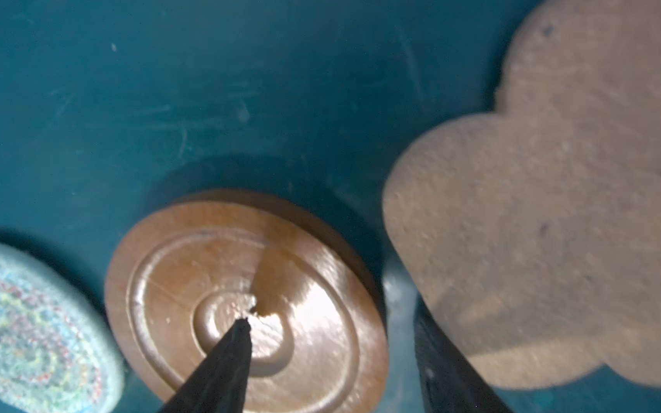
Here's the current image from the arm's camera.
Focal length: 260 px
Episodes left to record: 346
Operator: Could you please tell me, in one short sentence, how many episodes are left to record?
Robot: There are 346 episodes left to record.
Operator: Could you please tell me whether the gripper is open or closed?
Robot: The gripper is open.
Operator: Which is more close to camera, the tabletop near (235, 89) or the wooden coaster near (178, 290)? Answer in a sentence.
Robot: The nearer one is the tabletop.
Operator: How far from the wooden coaster near (178, 290) is the cloud-shaped coaster near (557, 190)? Use inches. Answer in a sentence.
Robot: That's roughly 4.9 in.
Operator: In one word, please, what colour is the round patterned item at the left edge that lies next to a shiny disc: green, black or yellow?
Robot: Green
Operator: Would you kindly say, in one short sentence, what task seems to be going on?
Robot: The gripper seems to be reaching for a round brown disc.
Operator: distance from camera to point (572, 343)? Use inches. Tell me briefly.
Robot: Looks like 3.5 in.
